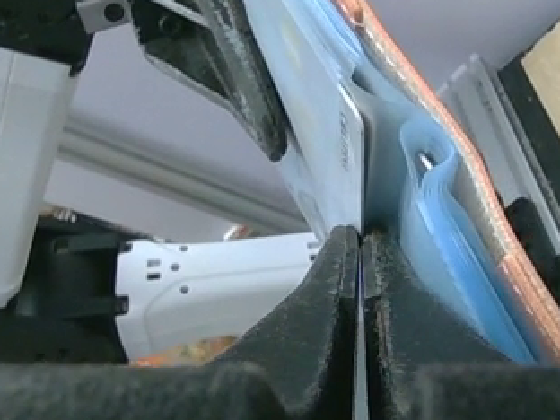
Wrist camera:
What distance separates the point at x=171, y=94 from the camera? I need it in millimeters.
The depth is 730 mm.

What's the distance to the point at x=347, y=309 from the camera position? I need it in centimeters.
Somewhere near 9.8 cm.

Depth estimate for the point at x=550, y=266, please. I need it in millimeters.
Its depth is about 557 mm.

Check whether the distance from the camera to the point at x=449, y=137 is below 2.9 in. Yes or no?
no

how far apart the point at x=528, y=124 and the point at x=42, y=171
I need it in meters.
I get 0.450 m.

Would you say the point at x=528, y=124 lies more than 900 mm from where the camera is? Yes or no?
no

